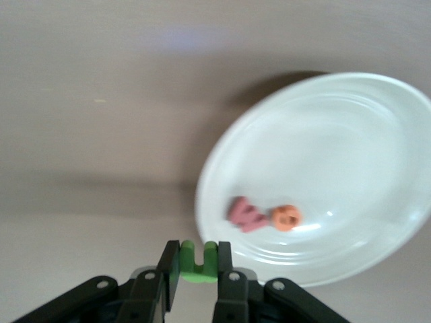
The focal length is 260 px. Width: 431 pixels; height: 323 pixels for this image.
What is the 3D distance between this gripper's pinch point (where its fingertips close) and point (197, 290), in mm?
138

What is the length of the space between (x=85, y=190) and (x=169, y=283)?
12.1cm

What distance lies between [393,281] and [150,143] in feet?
1.048

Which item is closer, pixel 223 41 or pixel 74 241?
pixel 223 41

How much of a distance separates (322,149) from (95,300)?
0.594ft

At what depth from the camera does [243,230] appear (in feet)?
0.751

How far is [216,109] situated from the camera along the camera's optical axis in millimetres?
188

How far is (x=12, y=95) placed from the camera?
0.556 ft

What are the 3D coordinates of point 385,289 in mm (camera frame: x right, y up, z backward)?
(203, -153, -311)

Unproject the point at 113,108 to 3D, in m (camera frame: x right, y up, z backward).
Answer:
(-0.072, 0.038, -0.180)

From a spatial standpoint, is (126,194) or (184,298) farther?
(184,298)

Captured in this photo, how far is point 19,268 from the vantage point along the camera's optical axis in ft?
0.781

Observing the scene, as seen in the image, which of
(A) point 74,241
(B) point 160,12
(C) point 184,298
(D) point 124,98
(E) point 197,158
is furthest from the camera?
(C) point 184,298

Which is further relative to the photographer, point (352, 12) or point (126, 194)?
point (126, 194)

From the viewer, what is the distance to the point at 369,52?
18.1 centimetres

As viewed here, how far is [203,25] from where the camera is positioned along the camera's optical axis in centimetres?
16.3

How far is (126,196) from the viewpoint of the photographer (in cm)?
21.4

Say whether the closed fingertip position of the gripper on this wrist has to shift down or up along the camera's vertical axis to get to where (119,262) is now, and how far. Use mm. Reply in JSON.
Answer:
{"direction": "down", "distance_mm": 36}

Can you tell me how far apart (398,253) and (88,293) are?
0.310 m

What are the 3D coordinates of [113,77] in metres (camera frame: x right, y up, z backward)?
(-0.068, 0.056, -0.171)

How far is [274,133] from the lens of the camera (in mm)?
195

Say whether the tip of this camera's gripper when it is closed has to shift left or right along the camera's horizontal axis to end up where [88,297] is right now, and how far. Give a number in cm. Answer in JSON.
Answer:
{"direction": "left", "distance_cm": 4.0}

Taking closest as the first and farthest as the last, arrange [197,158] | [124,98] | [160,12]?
[160,12]
[124,98]
[197,158]

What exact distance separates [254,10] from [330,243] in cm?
21.5

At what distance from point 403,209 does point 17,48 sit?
1.043ft

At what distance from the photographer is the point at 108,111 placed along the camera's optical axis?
7.14 inches

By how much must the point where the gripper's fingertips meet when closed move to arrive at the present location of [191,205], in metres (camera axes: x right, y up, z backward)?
(-0.011, 0.023, -0.061)
